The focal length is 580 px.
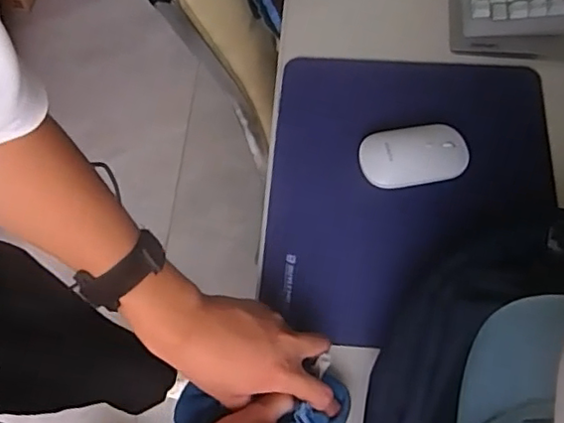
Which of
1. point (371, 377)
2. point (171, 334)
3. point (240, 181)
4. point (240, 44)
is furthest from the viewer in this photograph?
point (240, 181)

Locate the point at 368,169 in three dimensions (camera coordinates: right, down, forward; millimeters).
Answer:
(85, -42, 573)

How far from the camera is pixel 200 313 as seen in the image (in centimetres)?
41.6

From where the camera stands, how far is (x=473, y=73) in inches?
25.30

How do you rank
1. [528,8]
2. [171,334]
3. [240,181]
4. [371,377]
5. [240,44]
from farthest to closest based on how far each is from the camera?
[240,181], [240,44], [528,8], [371,377], [171,334]

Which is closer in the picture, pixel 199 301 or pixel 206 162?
pixel 199 301

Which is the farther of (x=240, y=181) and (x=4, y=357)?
(x=240, y=181)

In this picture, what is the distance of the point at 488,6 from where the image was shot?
0.624 metres

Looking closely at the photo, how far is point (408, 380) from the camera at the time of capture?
0.480 metres

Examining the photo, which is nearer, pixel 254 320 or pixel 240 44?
pixel 254 320

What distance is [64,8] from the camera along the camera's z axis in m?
1.710

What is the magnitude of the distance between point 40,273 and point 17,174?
33.0 centimetres

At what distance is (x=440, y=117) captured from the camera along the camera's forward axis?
0.611 meters

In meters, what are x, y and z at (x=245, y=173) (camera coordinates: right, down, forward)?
(-0.091, -0.096, 1.464)

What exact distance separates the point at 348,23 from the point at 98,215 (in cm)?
56.9

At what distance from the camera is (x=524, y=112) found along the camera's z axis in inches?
24.20

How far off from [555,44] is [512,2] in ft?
0.216

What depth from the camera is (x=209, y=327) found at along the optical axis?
0.416 m

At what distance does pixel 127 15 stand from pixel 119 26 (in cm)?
4.0

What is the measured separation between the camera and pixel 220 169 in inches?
59.41

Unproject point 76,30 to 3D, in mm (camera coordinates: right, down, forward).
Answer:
(-606, -535, 1710)

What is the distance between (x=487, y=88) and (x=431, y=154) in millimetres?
121

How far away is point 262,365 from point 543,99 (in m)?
0.418
